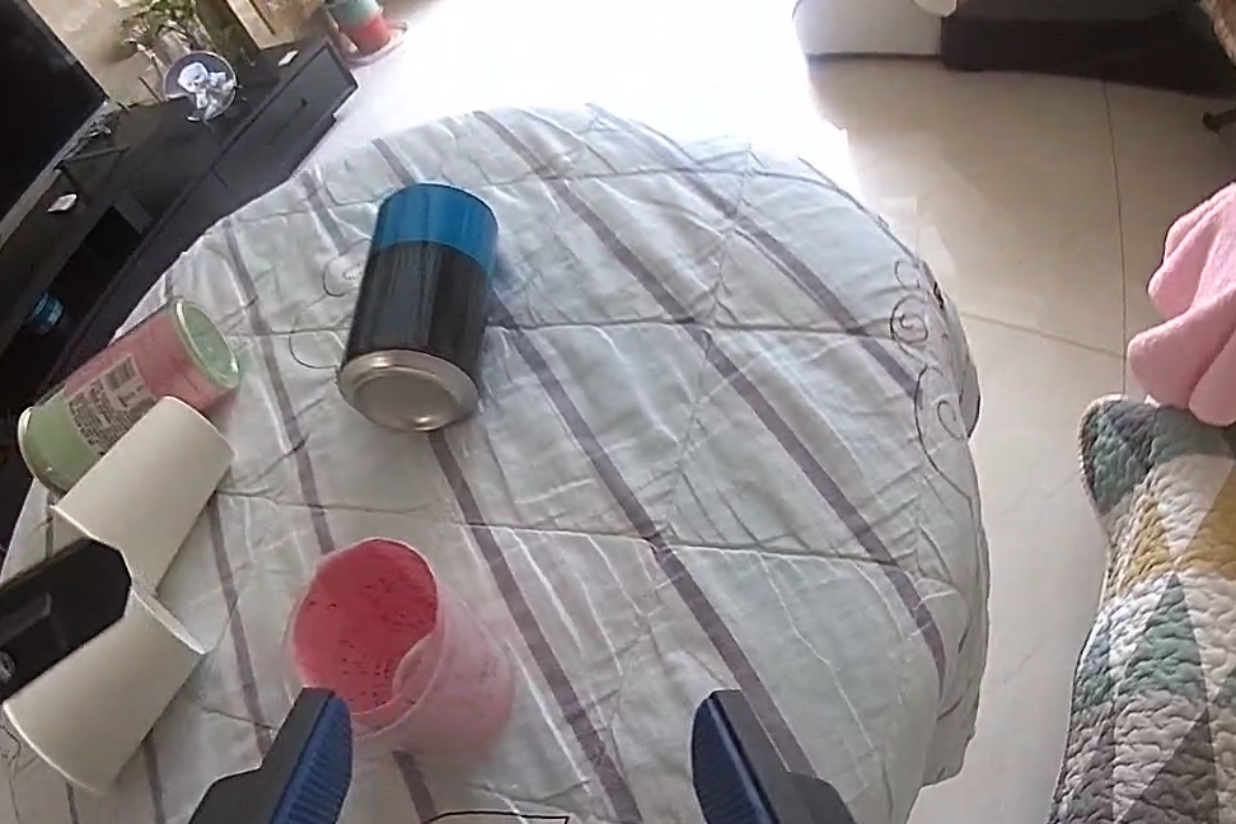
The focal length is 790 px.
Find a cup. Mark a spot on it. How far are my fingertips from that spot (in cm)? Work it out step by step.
Where the fingertips would meet: at (523, 729), depth: about 12.9 cm
Cup: at (379, 631), depth: about 29.3 cm
Ahead = object depth - fingertip depth = 29.3 - 12.9 = 16.4 cm
Right of the fingertips: about -5.3 cm
Down from the fingertips: about 0.8 cm
Distance = sqrt(ahead^2 + right^2 + down^2) = sqrt(16.4^2 + (-5.3)^2 + 0.8^2) = 17.3 cm
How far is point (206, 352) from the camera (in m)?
0.404
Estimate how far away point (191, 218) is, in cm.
167.0
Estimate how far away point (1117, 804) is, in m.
0.453
